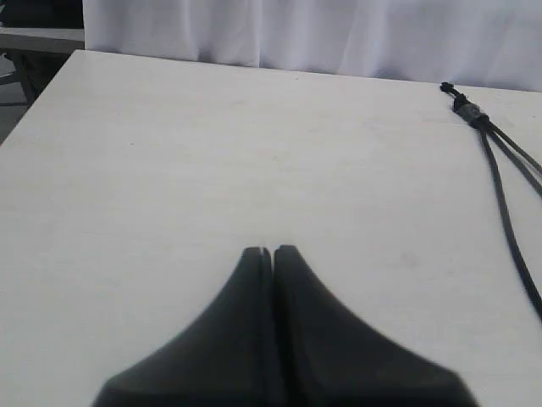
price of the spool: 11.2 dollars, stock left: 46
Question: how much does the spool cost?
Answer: 11.2 dollars

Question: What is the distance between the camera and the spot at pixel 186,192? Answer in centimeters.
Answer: 41cm

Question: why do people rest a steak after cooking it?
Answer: so it keeps more of its juices

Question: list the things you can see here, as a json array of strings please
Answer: ["white table", "black cord", "white curtain", "dark gripper fingers"]

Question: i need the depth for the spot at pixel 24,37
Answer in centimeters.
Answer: 66cm

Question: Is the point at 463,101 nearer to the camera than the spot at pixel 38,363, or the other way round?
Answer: The spot at pixel 38,363

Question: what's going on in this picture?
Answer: a dark gripper is over a mostly empty white table, with a black cord lying at the right and a white curtain behind.

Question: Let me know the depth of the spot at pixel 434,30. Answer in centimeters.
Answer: 64cm

